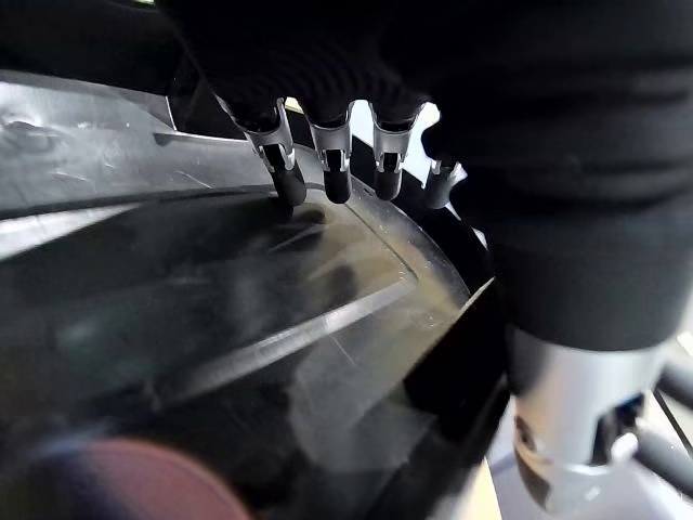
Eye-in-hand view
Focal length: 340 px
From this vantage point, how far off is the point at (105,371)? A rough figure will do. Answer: Roughly 11 centimetres.
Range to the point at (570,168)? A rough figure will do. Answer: Roughly 5 centimetres.
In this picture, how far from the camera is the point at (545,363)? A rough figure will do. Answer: Roughly 6 centimetres.
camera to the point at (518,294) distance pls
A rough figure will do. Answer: Roughly 6 centimetres.
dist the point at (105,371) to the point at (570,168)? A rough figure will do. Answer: Roughly 13 centimetres.
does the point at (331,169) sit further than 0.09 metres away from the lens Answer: Yes.
